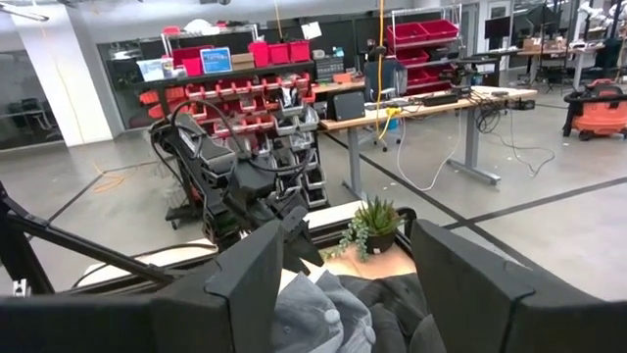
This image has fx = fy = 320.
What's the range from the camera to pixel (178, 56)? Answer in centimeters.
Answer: 266.4 cm
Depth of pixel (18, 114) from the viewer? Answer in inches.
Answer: 210.1 in
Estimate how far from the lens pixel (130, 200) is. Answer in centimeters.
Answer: 359.1 cm
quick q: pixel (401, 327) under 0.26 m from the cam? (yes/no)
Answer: no
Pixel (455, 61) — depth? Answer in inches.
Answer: 221.8 in
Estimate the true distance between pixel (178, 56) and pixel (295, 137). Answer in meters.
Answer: 1.252 m
